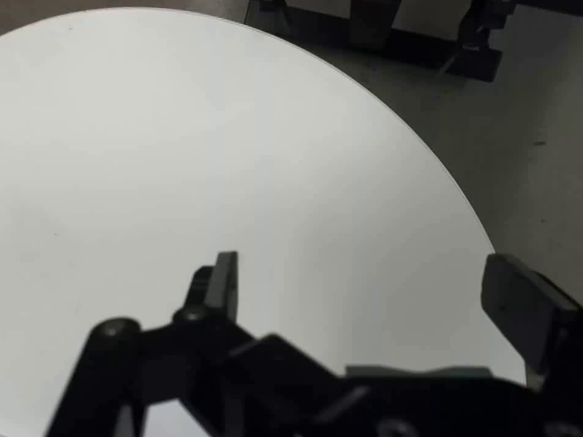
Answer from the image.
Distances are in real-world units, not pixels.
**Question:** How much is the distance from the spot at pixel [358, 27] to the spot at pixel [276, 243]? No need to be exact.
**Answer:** Between the spot at pixel [358, 27] and the spot at pixel [276, 243], the distance is 85 centimeters.

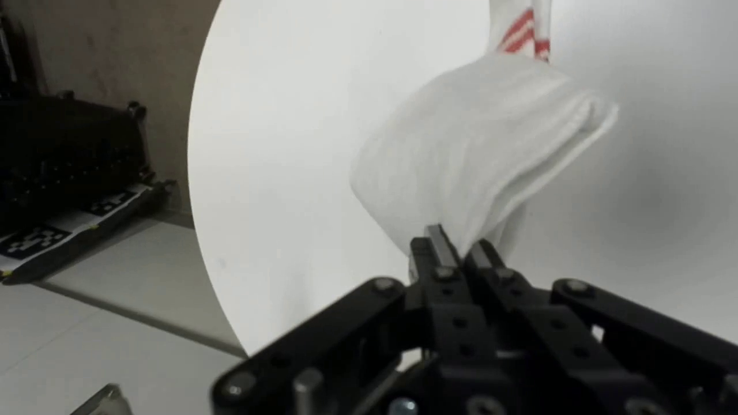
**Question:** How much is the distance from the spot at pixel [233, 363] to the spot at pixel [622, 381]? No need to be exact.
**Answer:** Between the spot at pixel [233, 363] and the spot at pixel [622, 381], the distance is 98 centimeters.

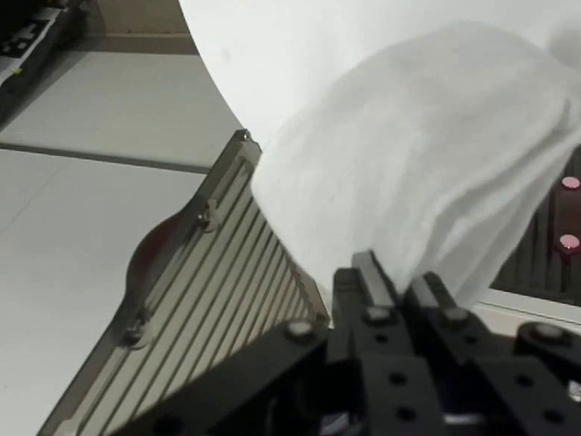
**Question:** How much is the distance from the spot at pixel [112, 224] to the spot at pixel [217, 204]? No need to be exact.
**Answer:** Between the spot at pixel [112, 224] and the spot at pixel [217, 204], the distance is 80 centimeters.

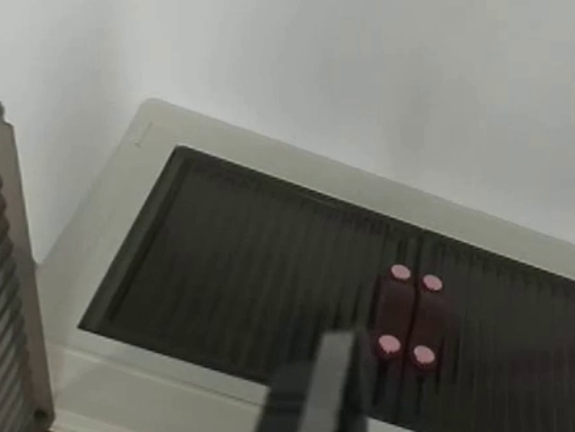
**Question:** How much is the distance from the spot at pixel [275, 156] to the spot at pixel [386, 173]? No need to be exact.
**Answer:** Between the spot at pixel [275, 156] and the spot at pixel [386, 173], the distance is 9 centimeters.

